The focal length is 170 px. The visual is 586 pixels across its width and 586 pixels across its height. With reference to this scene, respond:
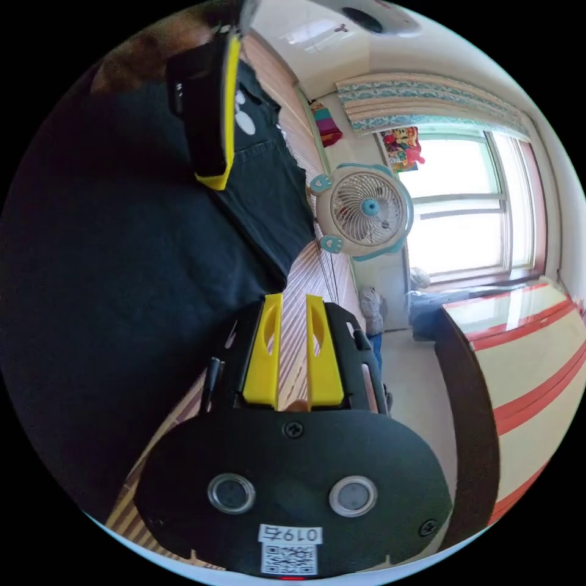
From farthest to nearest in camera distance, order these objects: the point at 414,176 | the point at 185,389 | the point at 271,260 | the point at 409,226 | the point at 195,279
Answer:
the point at 414,176 > the point at 409,226 > the point at 271,260 > the point at 195,279 > the point at 185,389

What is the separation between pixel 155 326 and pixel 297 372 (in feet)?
1.068

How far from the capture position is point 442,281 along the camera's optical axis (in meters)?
2.189

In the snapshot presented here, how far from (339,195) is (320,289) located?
414mm

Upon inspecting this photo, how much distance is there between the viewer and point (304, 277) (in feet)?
1.663

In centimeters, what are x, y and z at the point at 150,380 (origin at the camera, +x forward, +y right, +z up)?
(11.9, -14.1, -8.2)

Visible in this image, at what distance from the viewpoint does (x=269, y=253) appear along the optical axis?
31.1 centimetres

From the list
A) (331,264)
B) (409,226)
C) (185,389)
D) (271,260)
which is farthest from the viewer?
(331,264)

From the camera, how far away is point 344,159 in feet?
5.298

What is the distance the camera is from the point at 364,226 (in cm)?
67.4

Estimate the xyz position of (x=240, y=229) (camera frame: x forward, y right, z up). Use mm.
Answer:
(262, -89, 110)

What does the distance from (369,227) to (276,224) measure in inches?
19.85

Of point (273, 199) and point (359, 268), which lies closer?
point (273, 199)

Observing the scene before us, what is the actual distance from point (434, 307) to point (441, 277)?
1136mm

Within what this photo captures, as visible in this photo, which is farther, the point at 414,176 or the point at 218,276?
the point at 414,176

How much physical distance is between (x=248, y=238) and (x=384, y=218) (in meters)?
0.663

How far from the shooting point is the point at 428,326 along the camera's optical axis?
1.789 meters

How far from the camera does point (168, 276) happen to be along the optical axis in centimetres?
15.7

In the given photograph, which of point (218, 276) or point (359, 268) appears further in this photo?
point (359, 268)

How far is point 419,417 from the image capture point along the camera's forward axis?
1.248 m

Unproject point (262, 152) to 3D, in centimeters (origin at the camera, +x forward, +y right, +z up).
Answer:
(32.5, -7.9, 35.0)

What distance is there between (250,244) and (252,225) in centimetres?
3.7

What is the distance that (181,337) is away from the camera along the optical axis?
162 mm
